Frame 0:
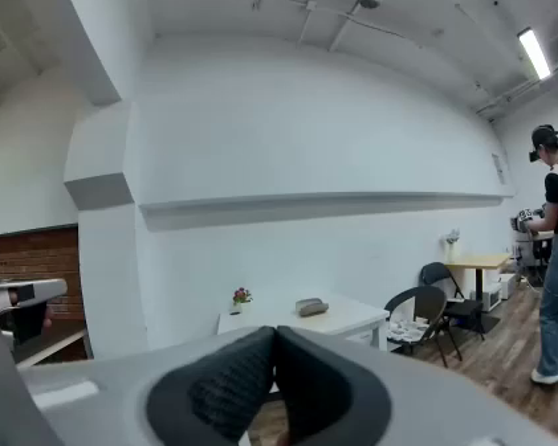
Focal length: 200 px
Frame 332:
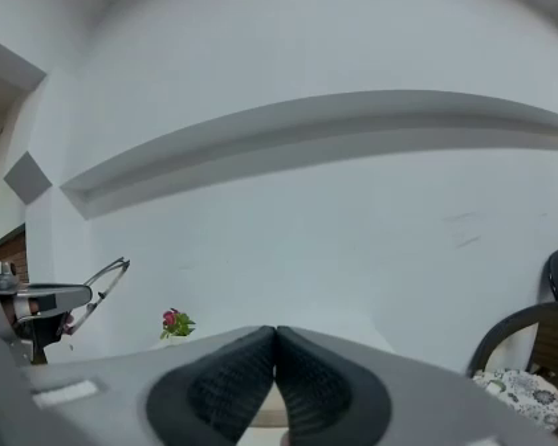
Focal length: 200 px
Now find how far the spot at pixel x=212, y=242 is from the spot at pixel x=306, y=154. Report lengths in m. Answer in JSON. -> {"result_m": 0.46}
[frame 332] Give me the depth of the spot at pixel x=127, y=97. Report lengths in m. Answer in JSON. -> {"result_m": 0.62}
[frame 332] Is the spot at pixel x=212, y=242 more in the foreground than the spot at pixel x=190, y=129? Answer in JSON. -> {"result": false}
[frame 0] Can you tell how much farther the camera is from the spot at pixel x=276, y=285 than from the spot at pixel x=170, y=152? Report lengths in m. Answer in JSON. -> {"result_m": 0.20}
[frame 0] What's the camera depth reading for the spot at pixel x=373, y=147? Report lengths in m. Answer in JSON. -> {"result_m": 1.56}
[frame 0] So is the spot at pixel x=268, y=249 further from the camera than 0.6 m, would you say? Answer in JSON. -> {"result": true}
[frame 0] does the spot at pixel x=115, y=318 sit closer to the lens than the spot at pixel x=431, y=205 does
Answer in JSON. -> {"result": true}
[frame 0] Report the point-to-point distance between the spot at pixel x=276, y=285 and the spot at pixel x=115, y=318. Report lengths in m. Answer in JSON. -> {"result_m": 1.03}
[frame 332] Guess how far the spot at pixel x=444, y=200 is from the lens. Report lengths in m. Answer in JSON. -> {"result_m": 0.62}
